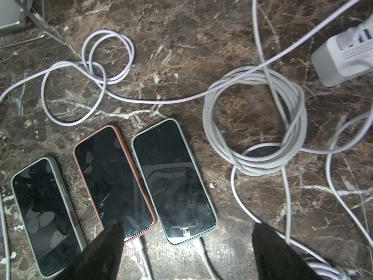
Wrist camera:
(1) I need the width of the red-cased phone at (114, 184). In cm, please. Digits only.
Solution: 7.9
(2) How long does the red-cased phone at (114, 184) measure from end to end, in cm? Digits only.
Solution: 15.1
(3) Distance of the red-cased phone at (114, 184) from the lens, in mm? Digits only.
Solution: 240
